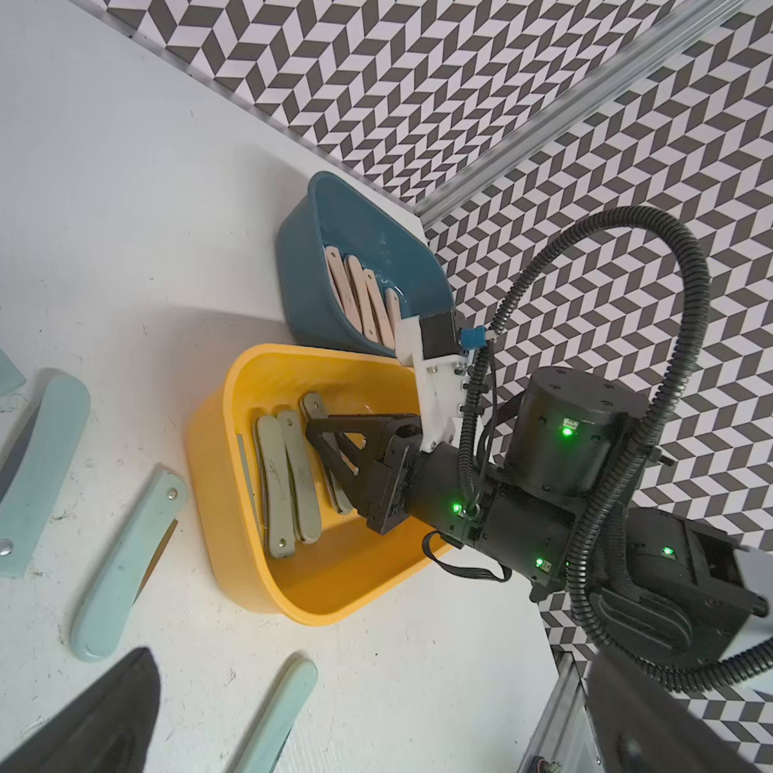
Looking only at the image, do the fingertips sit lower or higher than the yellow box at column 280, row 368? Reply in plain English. In the image, the fingertips appear lower than the yellow box at column 280, row 368.
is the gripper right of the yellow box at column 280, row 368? Yes
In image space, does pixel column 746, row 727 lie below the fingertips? Yes.
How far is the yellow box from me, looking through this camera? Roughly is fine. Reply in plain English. It's 32 cm away.
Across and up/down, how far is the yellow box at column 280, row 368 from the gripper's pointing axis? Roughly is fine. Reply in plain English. Move 5 cm to the left and 3 cm down.
